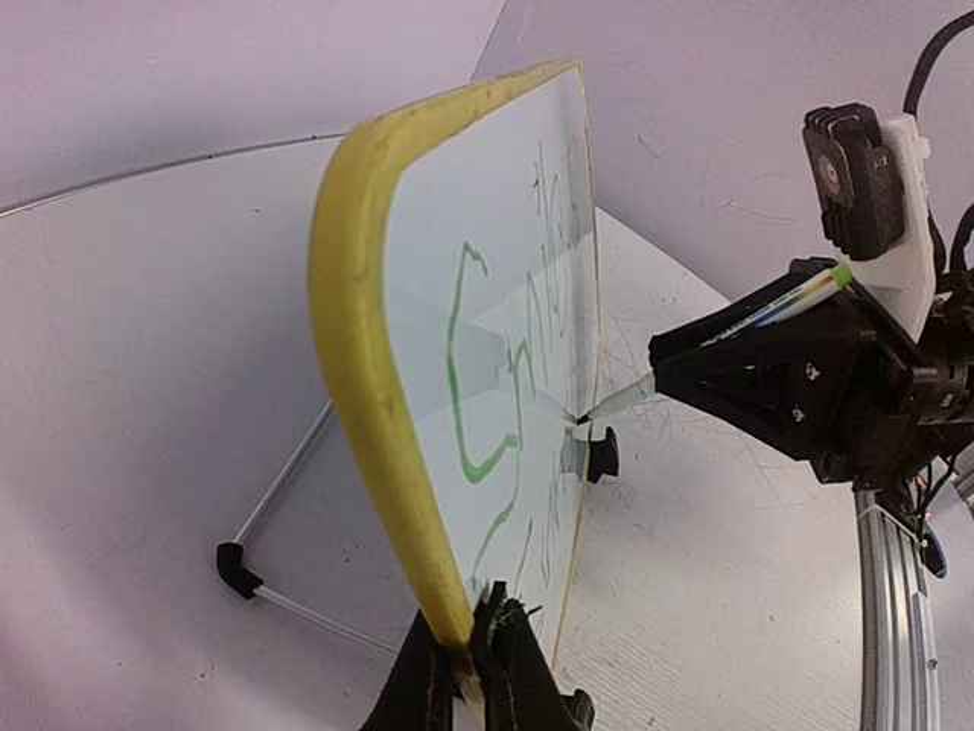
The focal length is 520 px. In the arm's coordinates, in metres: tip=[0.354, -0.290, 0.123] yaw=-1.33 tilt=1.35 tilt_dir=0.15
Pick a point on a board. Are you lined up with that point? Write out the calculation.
Board: pixel (454, 258)
Spot straight below the gripper: (475, 618)
Error right in the image ≈ -0.025 m
Error up in the image ≈ 0.029 m
Image right, in the arm's axes = (cos(yaw), sin(yaw)) = (cos(-1.33), sin(-1.33)) = (0.238, -0.971)
Image up, in the arm's axes = (-sin(yaw), cos(yaw)) = (0.971, 0.238)
Move = error right * image right + error up * image up = -0.025 * (0.238, -0.971) + 0.029 * (0.971, 0.238) = (0.022, 0.031) m
Target = tip + move = (0.354, -0.290) + (0.022, 0.031) = (0.376, -0.259) m
Length of the move = sqrt(0.022^2 + 0.031^2) = 0.038 m
Lined up (within 0.02 m)? 0.038 >= 0.02, so no
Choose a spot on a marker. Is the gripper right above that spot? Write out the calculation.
Marker: pixel (827, 282)
Spot straight below the gripper: (475, 618)
Error right in the image ≈ 0.130 m
Error up in the image ≈ 0.116 m
Image right, in the arm's axes = (cos(yaw), sin(yaw)) = (cos(-1.33), sin(-1.33)) = (0.238, -0.971)
Image up, in the arm's axes = (-sin(yaw), cos(yaw)) = (0.971, 0.238)
Move = error right * image right + error up * image up = 0.130 * (0.238, -0.971) + 0.116 * (0.971, 0.238) = (0.144, -0.099) m
Target = tip + move = (0.354, -0.290) + (0.144, -0.099) = (0.498, -0.389) m
Length of the move = sqrt(0.144^2 + (-0.099)^2) = 0.175 m
Lined up (within 0.02 m)? 0.175 >= 0.02, so no
